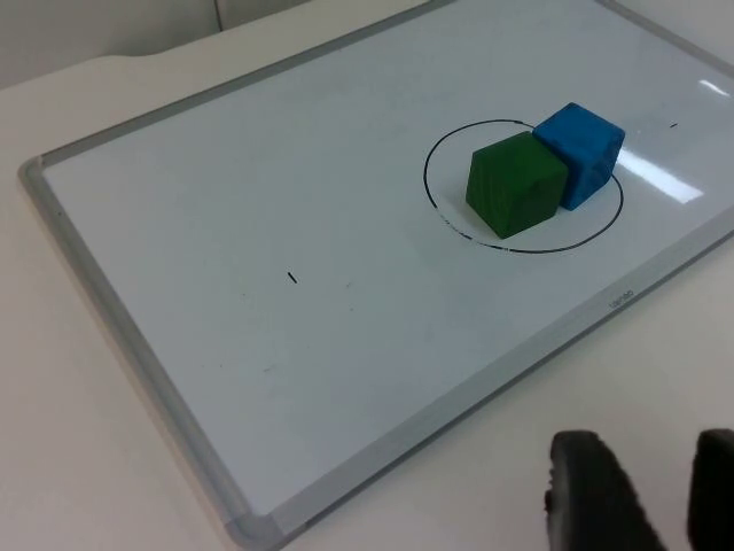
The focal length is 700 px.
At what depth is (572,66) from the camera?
2.168 ft

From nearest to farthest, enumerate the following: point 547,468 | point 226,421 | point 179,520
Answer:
point 547,468 → point 179,520 → point 226,421

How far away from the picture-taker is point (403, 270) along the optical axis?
503 mm

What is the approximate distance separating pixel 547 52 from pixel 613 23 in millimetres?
89

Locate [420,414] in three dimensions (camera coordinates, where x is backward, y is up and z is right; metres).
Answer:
(-0.428, -0.077, 0.029)

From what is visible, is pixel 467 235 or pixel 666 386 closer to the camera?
pixel 666 386

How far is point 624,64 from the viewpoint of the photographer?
2.170 feet

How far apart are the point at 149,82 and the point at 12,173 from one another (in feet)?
0.508

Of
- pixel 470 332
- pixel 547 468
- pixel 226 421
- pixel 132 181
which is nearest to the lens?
pixel 547 468

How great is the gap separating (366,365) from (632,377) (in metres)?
0.168

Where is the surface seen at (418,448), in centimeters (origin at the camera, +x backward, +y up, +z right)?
(-41.4, -9.4, 2.7)

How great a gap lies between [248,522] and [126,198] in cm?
29.0

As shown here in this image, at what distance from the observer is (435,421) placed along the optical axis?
0.425m

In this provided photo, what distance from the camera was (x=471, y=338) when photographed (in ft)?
1.522

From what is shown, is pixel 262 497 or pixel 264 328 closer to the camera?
pixel 262 497

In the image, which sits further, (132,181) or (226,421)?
(132,181)

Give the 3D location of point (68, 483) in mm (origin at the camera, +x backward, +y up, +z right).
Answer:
(-404, -111, -173)

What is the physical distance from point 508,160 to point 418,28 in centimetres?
27.4

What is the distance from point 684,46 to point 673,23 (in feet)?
0.163

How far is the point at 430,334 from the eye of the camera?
466mm

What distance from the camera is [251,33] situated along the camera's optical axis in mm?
713

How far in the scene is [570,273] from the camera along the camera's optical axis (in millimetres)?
498

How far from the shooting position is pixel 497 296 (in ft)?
1.595
